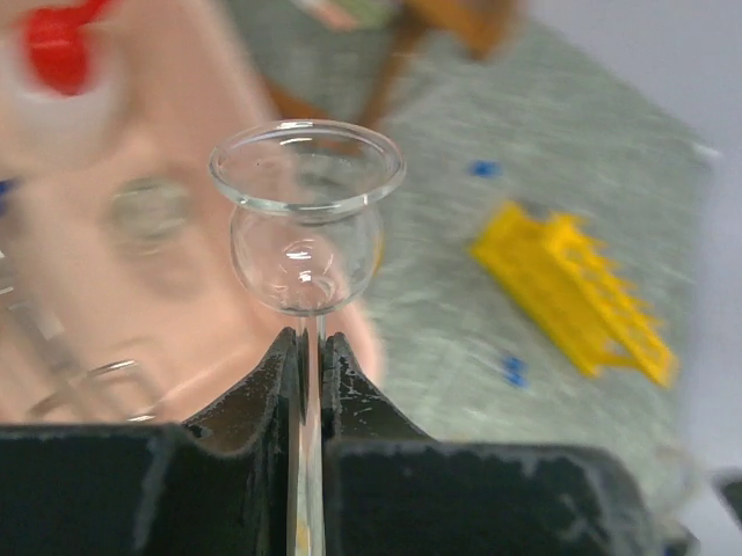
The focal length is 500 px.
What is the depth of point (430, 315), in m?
0.488
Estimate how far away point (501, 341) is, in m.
0.533
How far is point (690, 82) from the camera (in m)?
0.637
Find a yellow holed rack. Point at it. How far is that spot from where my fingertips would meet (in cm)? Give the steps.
Where the fingertips would meet: pixel (317, 340), depth ≈ 14.9 cm
Yellow holed rack: pixel (543, 260), depth ≈ 47.2 cm
Ahead = object depth - fingertip depth = 47.2 - 14.9 = 32.3 cm
Right of the fingertips ≈ 20.0 cm
Down from the fingertips ≈ -3.7 cm
Total distance = √(ahead² + right² + down²) = √(32.3² + 20.0² + (-3.7)²) = 38.2 cm
